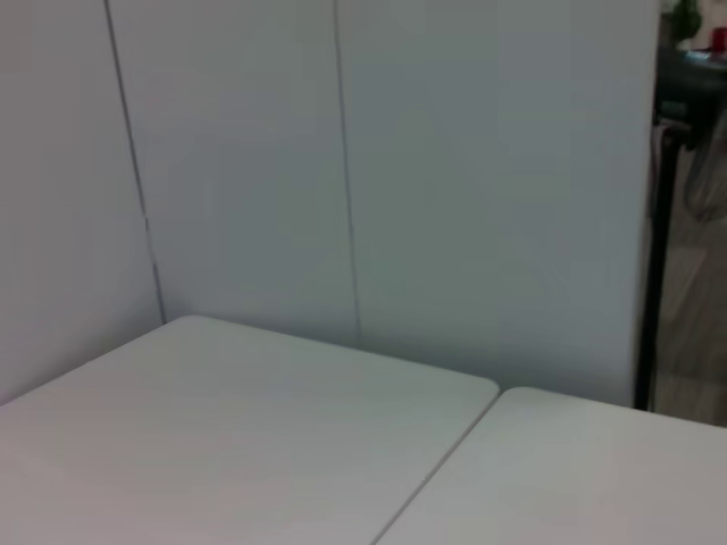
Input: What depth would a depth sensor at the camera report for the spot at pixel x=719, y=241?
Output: 294.9 cm.
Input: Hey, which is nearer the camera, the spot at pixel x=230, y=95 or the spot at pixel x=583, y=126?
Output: The spot at pixel x=583, y=126.
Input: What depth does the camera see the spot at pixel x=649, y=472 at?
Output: 70.0 cm.
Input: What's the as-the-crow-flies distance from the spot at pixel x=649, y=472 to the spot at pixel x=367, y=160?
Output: 50.0 cm.
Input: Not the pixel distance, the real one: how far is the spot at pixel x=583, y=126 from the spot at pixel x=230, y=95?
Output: 48.9 cm.
